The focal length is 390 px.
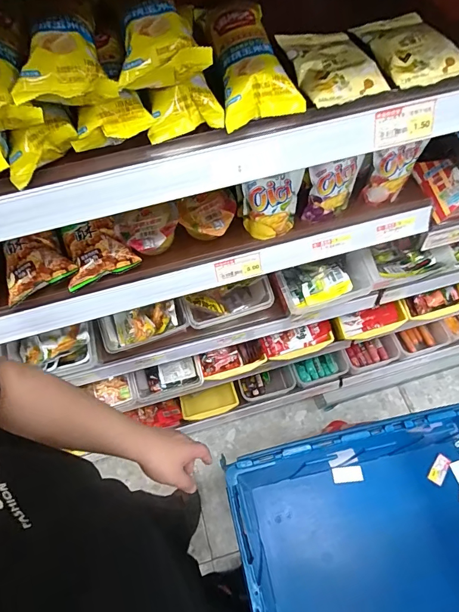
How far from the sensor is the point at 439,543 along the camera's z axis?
82.9cm

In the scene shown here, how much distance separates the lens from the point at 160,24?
332 mm

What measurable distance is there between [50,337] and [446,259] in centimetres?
76.6

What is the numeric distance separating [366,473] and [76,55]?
3.038 feet

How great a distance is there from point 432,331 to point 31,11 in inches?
51.56

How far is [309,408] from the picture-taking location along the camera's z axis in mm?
1381

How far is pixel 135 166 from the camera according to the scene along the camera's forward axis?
0.386 m

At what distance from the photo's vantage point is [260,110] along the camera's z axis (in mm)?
384

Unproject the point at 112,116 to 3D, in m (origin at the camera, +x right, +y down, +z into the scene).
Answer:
(-0.109, -0.177, 0.364)

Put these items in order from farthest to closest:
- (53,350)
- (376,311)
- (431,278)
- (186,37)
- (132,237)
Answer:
(376,311), (431,278), (53,350), (132,237), (186,37)

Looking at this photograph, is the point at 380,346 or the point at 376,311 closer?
the point at 376,311

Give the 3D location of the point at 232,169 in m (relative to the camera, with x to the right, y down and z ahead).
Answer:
(0.003, -0.144, 0.410)

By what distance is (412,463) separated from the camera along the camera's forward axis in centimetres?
88.9

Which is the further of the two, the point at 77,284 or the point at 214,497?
the point at 214,497

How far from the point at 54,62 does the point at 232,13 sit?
8.78 inches

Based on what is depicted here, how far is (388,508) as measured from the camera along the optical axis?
86.0 centimetres

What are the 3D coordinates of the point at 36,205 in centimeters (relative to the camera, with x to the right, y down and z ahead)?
(-19.1, -10.0, 38.5)

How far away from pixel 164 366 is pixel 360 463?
20.28 inches

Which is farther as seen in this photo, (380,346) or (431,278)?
(380,346)

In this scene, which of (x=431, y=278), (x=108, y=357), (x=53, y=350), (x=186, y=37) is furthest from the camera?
(x=431, y=278)

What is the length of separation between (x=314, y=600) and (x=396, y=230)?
2.423ft

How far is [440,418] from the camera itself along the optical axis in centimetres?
65.1

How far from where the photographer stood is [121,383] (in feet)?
3.105
